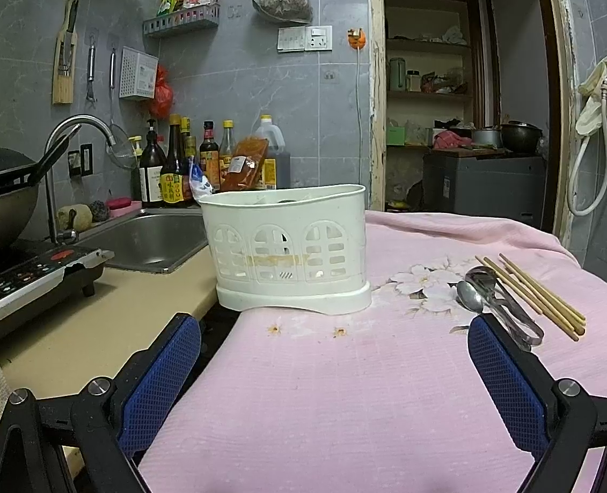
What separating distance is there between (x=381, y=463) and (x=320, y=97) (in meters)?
0.965

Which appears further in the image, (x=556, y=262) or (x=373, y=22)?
(x=373, y=22)

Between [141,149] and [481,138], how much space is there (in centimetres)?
155.3

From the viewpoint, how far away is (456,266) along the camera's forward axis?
0.442 m

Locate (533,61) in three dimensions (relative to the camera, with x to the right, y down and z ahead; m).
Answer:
(1.153, -0.928, 1.168)

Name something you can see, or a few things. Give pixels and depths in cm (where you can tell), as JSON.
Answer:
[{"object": "spoons", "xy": [492, 297], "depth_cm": 34.2}, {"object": "induction cooker", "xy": [0, 285]}, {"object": "sink", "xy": [144, 237], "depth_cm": 83.0}, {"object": "pink cloth", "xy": [330, 397], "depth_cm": 22.3}, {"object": "white plastic utensil holder", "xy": [287, 251], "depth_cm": 33.3}]

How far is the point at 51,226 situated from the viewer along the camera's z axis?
1.669 ft

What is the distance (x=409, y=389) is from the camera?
0.221 metres

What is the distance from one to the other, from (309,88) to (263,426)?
0.946 m

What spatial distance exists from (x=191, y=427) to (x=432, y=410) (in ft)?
0.542

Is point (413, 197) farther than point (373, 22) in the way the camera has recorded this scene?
Yes

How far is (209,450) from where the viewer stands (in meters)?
0.174

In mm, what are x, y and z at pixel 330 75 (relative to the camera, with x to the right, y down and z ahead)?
(76, -518, 904)

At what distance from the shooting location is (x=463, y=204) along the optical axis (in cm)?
128.7

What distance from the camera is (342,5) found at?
32.43 inches

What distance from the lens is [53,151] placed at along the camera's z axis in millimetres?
326

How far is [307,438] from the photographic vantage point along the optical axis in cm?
18.6

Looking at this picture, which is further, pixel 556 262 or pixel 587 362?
pixel 556 262
